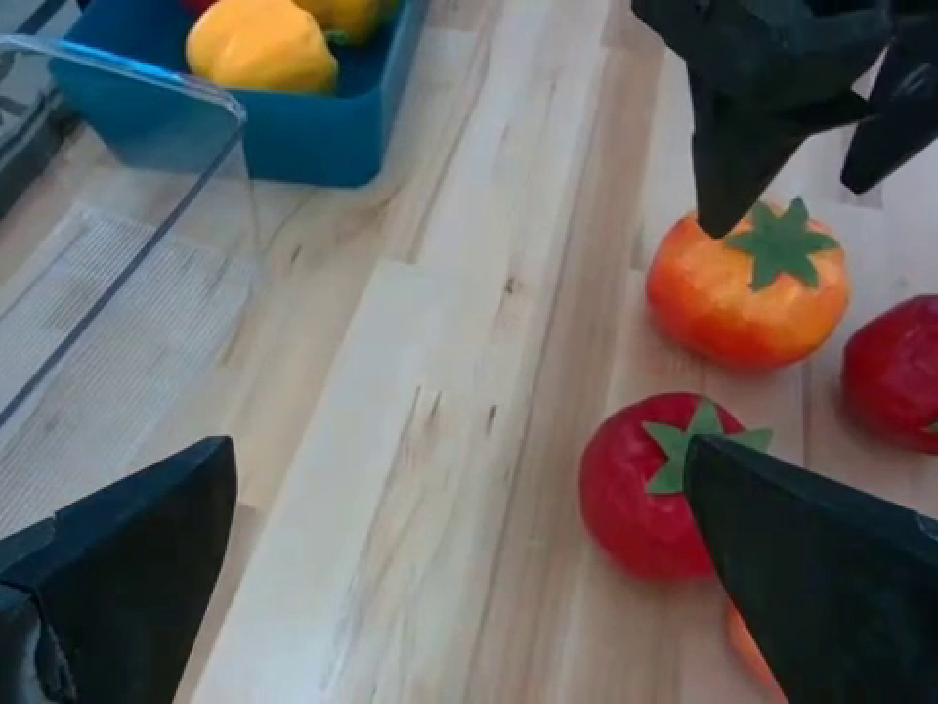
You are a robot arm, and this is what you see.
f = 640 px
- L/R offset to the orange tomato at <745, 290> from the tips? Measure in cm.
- Right 13 centimetres.
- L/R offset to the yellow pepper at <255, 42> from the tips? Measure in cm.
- Left 9 centimetres.
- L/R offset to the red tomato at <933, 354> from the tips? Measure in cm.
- Right 19 centimetres.
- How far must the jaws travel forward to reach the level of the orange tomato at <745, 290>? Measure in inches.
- 6 inches.
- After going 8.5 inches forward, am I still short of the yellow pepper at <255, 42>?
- Yes.
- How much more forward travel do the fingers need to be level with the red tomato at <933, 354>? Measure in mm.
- 129 millimetres.
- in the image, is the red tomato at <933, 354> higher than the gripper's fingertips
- Yes.
